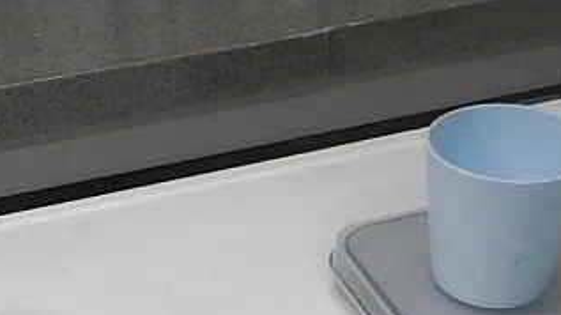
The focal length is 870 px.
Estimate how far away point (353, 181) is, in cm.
62.0
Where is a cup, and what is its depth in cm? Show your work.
Position in the image: (510, 165)
Edges: (510, 105), (510, 307)
Size in pixels = 307 - 105 = 202 px
True size ~ 10.0 cm
Depth = focal length * true size / size in pixels = 870 * 10.0 / 202 = 43.1 cm
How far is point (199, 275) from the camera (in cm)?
54.0
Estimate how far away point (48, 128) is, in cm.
58.5
